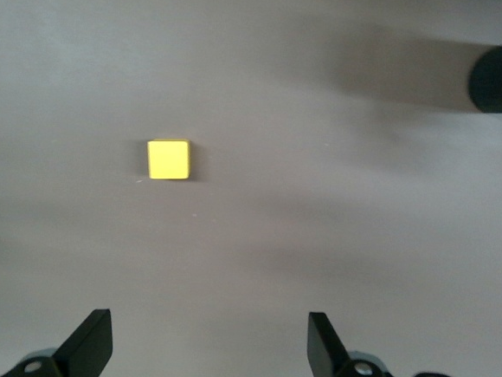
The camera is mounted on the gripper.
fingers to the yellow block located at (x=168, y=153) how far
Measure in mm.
307
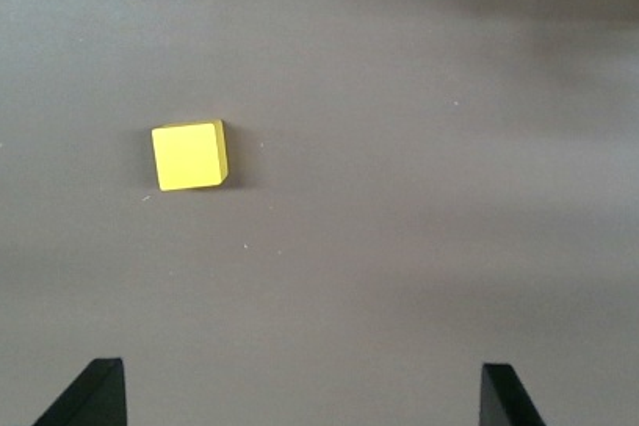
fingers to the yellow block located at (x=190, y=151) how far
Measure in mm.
337
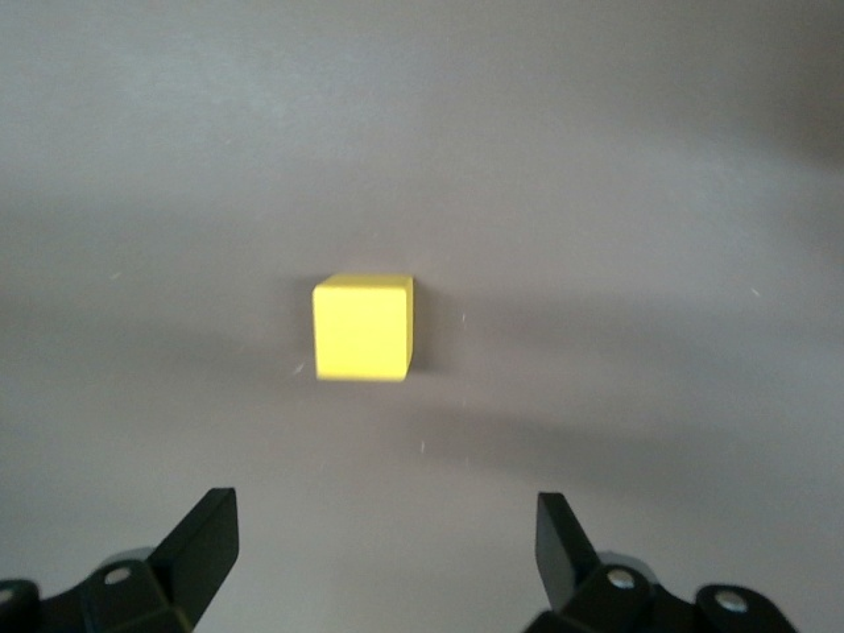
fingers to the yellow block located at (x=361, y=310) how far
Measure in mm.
122
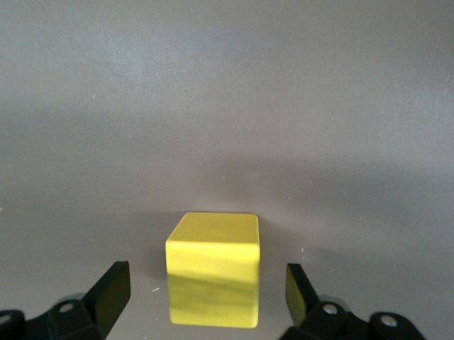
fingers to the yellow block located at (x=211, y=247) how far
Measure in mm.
32
